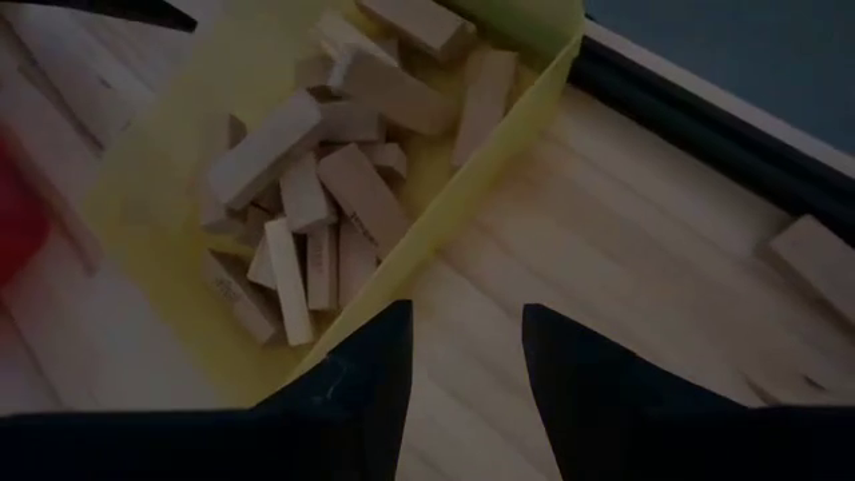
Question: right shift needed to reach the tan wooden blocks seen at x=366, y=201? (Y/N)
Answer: N

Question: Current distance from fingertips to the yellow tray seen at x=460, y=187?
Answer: 11.3 centimeters

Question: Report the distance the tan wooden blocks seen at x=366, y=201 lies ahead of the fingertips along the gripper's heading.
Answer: 13.6 centimeters

